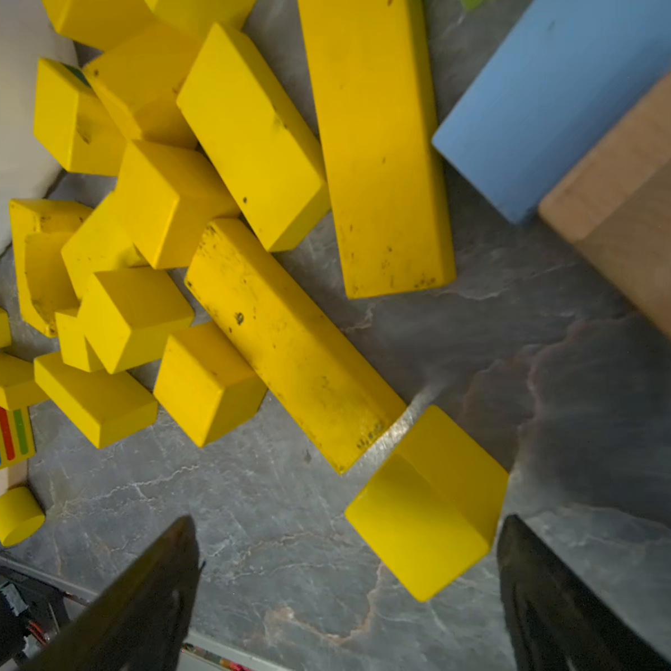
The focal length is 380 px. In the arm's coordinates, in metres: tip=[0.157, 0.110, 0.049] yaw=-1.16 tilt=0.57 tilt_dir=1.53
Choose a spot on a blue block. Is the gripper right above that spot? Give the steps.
Blue block: at (585, 54)
Where the gripper would land: (368, 509)
Error right in the image ≈ 0.039 m
Error up in the image ≈ 0.102 m
Image right, in the arm's axes = (cos(yaw), sin(yaw)) = (cos(-1.16), sin(-1.16)) = (0.399, -0.917)
Image up, in the arm's axes = (-sin(yaw), cos(yaw)) = (0.917, 0.399)
Move = error right × image right + error up × image up = 0.039 × (0.399, -0.917) + 0.102 × (0.917, 0.399) = (0.109, 0.005) m
New position = tip + move = (0.157, 0.110) + (0.109, 0.005) = (0.266, 0.115) m
Distance to move = √(0.109² + 0.005²) = 0.109 m
Lined up (within 0.02 m)? 0.109 ≥ 0.02, so no
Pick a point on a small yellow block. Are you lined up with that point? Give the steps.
Small yellow block: at (260, 145)
Where the gripper would land: (368, 509)
Error right in the image ≈ -0.044 m
Error up in the image ≈ 0.094 m
Image right, in the arm's axes = (cos(yaw), sin(yaw)) = (cos(-1.16), sin(-1.16)) = (0.399, -0.917)
Image up, in the arm's axes = (-sin(yaw), cos(yaw)) = (0.917, 0.399)
Move = error right × image right + error up × image up = -0.044 × (0.399, -0.917) + 0.094 × (0.917, 0.399) = (0.069, 0.078) m
New position = tip + move = (0.157, 0.110) + (0.069, 0.078) = (0.226, 0.188) m
Distance to move = √(0.069² + 0.078²) = 0.104 m
Lined up (within 0.02 m)? 0.104 ≥ 0.02, so no
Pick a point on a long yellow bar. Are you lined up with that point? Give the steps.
Long yellow bar: at (365, 38)
Where the gripper would land: (368, 509)
Error right in the image ≈ -0.008 m
Error up in the image ≈ 0.114 m
Image right, in the arm's axes = (cos(yaw), sin(yaw)) = (cos(-1.16), sin(-1.16)) = (0.399, -0.917)
Image up, in the arm's axes = (-sin(yaw), cos(yaw)) = (0.917, 0.399)
Move = error right × image right + error up × image up = -0.008 × (0.399, -0.917) + 0.114 × (0.917, 0.399) = (0.101, 0.053) m
New position = tip + move = (0.157, 0.110) + (0.101, 0.053) = (0.258, 0.163) m
Distance to move = √(0.101² + 0.053²) = 0.114 m
Lined up (within 0.02 m)? 0.114 ≥ 0.02, so no
